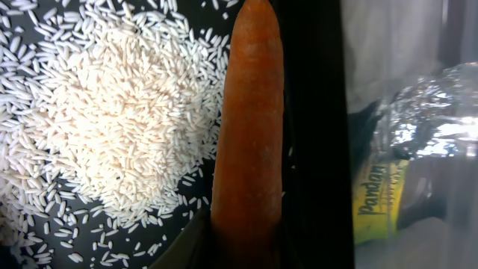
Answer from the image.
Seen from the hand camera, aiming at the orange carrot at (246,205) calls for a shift up.
